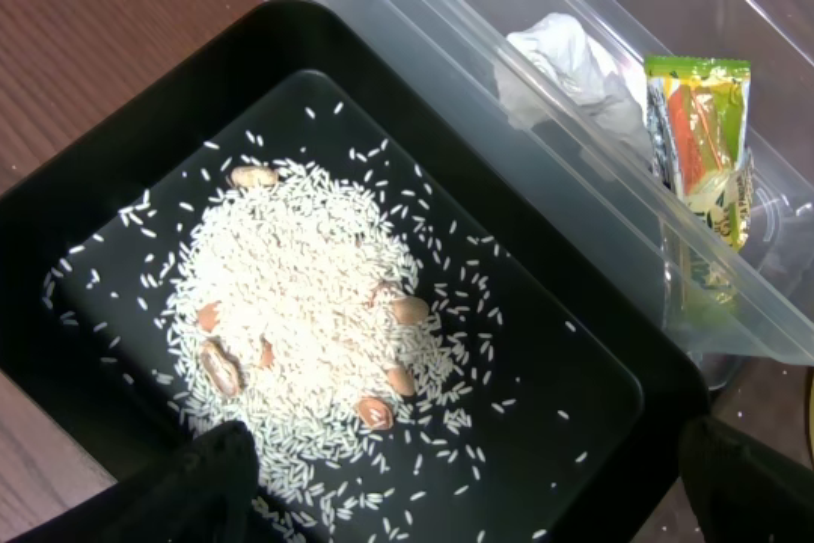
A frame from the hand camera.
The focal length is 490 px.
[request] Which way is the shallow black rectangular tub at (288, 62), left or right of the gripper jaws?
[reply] left
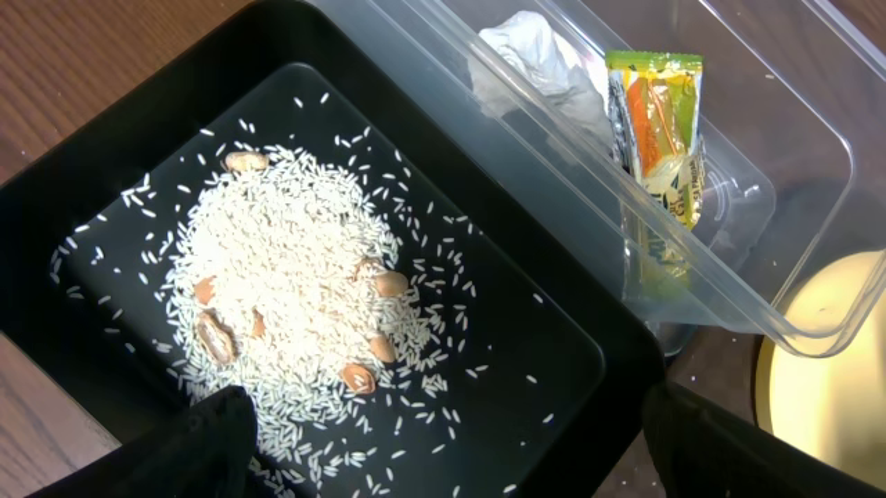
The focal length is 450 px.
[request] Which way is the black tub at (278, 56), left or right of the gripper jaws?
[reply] left
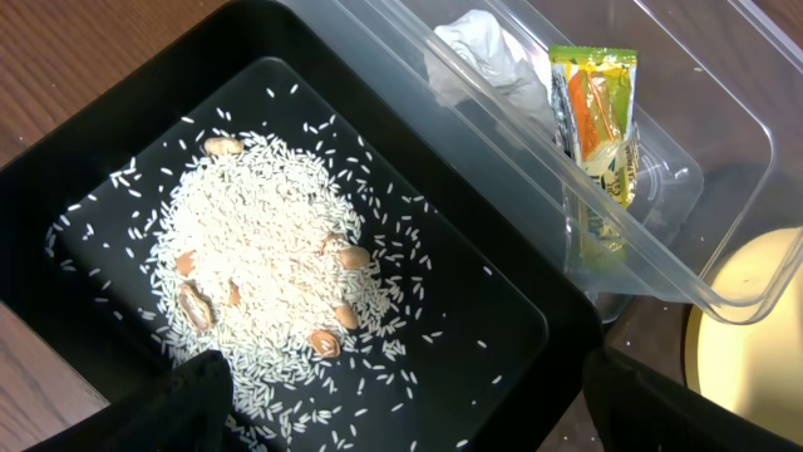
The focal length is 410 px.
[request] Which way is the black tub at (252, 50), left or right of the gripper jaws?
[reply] left
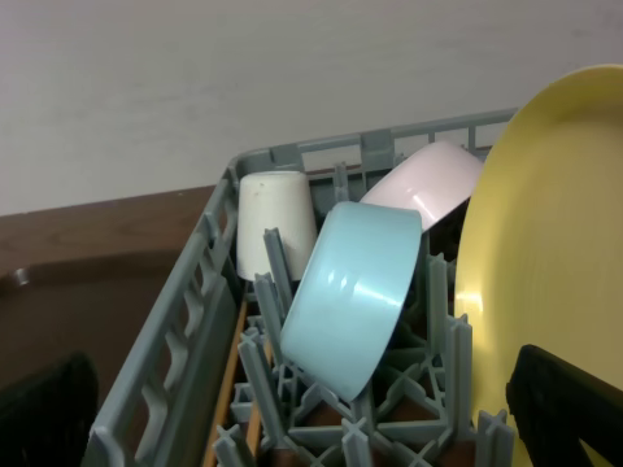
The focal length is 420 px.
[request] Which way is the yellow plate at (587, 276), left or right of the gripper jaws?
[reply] right
